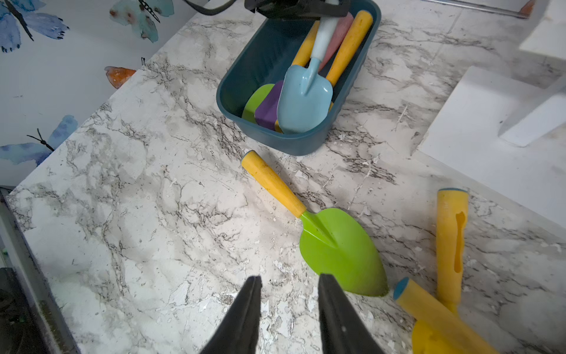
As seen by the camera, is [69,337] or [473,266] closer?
[473,266]

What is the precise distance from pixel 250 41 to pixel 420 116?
262 mm

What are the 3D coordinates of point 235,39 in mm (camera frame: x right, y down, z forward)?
(-100, -262, 409)

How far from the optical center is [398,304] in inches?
7.96

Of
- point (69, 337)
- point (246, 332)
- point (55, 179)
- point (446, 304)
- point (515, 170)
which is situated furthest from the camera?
point (55, 179)

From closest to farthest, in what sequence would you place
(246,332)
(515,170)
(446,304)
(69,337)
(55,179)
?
1. (246,332)
2. (446,304)
3. (515,170)
4. (69,337)
5. (55,179)

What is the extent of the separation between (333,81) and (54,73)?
1.770ft

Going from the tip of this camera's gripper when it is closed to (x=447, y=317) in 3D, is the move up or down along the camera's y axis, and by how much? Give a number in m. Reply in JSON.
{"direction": "down", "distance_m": 0.063}

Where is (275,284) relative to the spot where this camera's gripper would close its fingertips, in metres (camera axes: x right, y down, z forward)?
(-0.011, 0.066, 0.133)

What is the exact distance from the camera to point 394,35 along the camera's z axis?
1.104ft

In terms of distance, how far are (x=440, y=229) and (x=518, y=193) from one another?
9.1 cm

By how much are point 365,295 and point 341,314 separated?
0.174 metres

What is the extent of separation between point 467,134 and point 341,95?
6.24 inches

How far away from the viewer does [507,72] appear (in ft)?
0.901

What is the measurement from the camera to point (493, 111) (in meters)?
0.241

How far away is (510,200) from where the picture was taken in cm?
20.7

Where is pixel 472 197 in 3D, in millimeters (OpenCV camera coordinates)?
(215, 23, 226)

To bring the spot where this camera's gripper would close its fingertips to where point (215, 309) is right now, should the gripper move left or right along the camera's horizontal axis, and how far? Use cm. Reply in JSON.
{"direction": "left", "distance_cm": 8.1}

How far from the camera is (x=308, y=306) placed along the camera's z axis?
0.215 m

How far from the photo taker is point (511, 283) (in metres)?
0.192

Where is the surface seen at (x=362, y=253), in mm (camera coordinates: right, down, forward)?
(86, 80, 217)

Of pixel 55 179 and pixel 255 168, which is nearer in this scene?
pixel 255 168

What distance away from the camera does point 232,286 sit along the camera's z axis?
0.236 meters

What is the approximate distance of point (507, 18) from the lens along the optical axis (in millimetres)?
309

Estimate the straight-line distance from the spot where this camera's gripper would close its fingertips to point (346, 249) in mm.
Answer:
149

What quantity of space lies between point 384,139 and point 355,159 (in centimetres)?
4.8

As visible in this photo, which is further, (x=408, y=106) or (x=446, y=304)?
(x=408, y=106)
